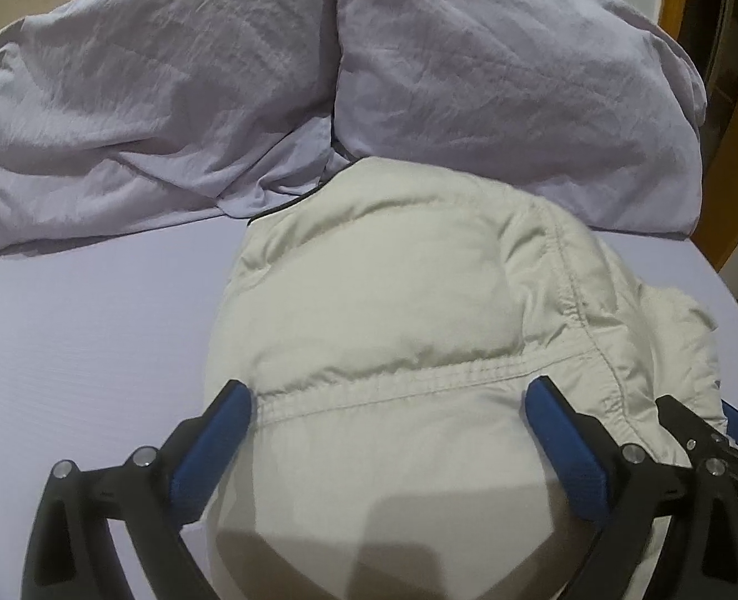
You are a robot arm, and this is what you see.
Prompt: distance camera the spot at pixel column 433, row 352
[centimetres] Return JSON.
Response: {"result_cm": 11.5}

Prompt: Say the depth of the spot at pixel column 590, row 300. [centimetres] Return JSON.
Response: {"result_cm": 12.4}

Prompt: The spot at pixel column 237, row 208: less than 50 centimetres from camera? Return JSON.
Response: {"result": true}

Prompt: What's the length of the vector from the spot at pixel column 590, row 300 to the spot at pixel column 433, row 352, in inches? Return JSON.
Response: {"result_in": 2.9}

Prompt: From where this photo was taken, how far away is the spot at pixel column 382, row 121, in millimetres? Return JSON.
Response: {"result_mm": 313}

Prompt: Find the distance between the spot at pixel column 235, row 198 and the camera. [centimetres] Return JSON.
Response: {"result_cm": 34.1}

